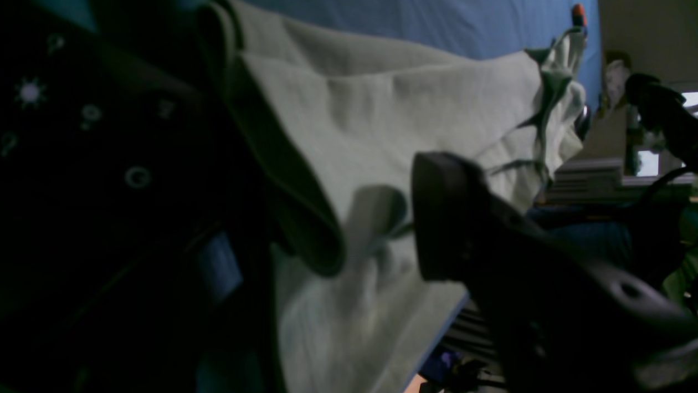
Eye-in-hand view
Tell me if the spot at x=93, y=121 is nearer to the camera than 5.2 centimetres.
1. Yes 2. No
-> 2. No
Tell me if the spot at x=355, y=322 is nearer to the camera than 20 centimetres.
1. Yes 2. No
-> 1. Yes
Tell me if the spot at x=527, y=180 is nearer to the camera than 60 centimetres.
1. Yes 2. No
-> 1. Yes
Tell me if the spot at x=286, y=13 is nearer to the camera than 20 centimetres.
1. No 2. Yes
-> 2. Yes
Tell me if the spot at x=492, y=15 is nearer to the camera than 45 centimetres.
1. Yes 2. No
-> 1. Yes
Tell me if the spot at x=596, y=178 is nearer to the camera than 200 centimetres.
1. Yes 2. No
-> 1. Yes
